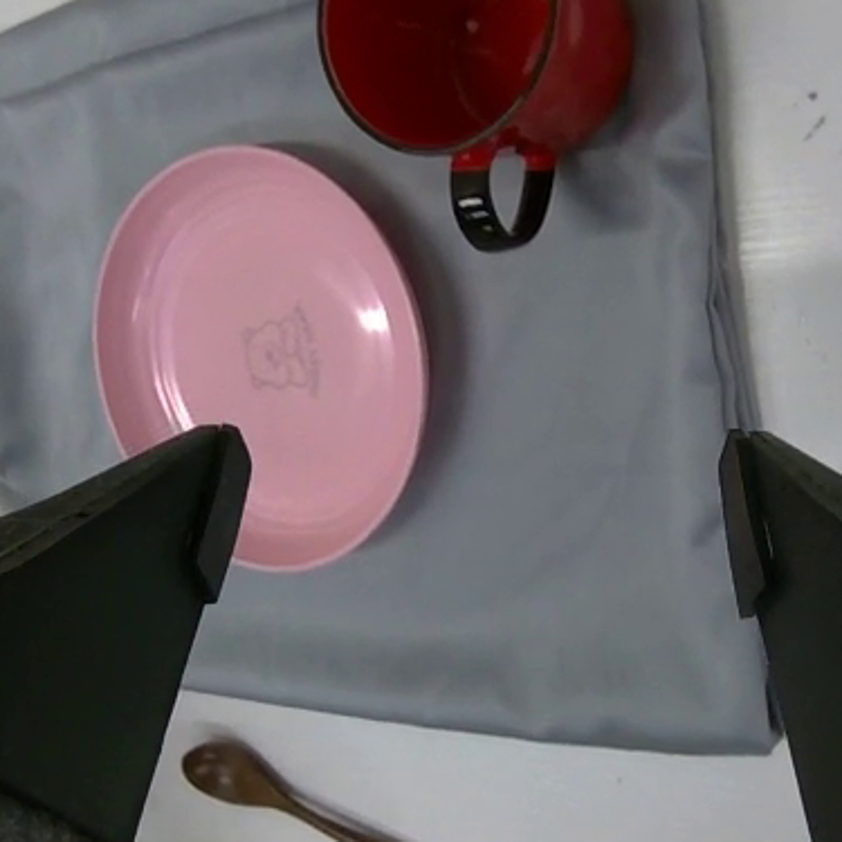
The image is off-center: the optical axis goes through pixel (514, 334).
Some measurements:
In the camera frame (x forward, y left, z up), what are the coordinates of the mug if the origin is placed at the point where the gripper's fingertips meet? Use metres.
=> (0.206, 0.009, 0.139)
